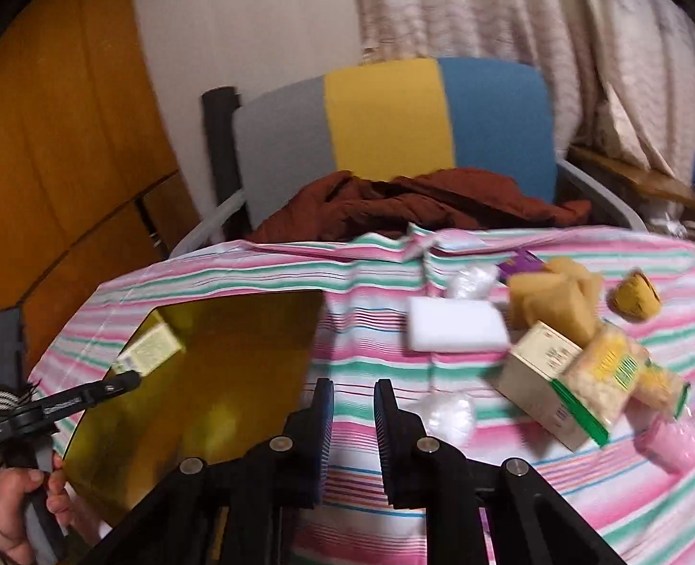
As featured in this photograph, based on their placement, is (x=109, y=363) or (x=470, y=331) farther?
(x=109, y=363)

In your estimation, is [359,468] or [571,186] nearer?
[359,468]

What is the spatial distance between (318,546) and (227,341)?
25.3 cm

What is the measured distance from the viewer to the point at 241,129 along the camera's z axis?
0.946 m

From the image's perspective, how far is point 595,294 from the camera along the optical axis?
0.236 metres

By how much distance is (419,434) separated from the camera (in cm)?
7.9

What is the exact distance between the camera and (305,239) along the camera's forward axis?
561 millimetres

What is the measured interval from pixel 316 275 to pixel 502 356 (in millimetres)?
264

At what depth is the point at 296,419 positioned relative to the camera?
3.57 inches

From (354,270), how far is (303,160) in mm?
681

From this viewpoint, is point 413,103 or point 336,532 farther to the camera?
point 413,103

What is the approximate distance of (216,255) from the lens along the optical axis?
21.68 inches

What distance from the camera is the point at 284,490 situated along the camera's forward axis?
0.197 ft

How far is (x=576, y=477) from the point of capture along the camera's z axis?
132mm

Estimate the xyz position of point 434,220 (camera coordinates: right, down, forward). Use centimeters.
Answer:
(16.0, -11.7, 52.6)

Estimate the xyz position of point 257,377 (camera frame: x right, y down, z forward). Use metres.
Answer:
(-0.091, 0.095, 0.277)

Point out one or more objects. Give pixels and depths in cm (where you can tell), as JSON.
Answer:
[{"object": "chair", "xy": [392, 118], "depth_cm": 81.7}, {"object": "snack bag", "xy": [569, 382], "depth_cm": 14.0}, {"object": "pink cup", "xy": [674, 442]}, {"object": "striped tablecloth", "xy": [609, 497]}, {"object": "tray", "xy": [238, 358], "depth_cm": 30.5}, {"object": "white block", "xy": [456, 324], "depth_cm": 25.6}]

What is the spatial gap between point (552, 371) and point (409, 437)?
15.7 cm
